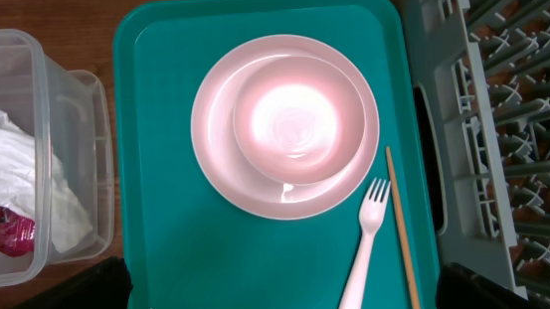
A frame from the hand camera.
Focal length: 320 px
- What depth would a depth sensor at the camera report for pixel column 81, row 112?
- 324 mm.
- How far away does pixel column 143, row 303 sit from the point where this was shot?
- 307 mm.
- what is distance of pixel column 451, row 94 to the camera
- 282 mm.
- Please report the distance between the lens and pixel column 244, row 24.
- 350 mm.
